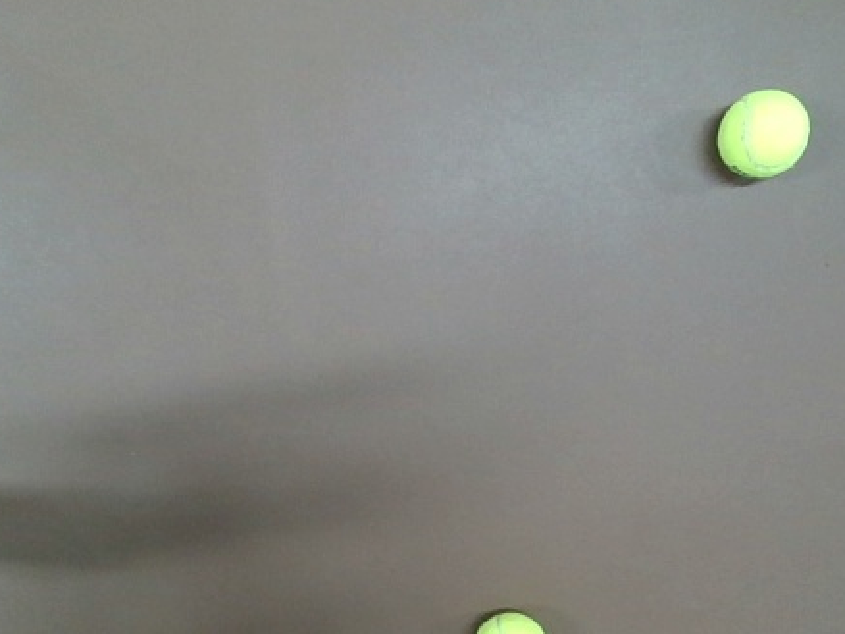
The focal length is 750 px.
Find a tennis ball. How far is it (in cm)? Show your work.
Pixel: (765, 128)
Endpoints: (764, 89), (764, 178)
Apparent size = 178 − 89 = 89 px
True size ≈ 6.5 cm
Depth = focal length × true size ÷ apparent size = 750 × 6.5 ÷ 89 = 54.8 cm
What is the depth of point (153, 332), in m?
0.656
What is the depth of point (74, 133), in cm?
62.1
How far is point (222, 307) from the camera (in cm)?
65.0
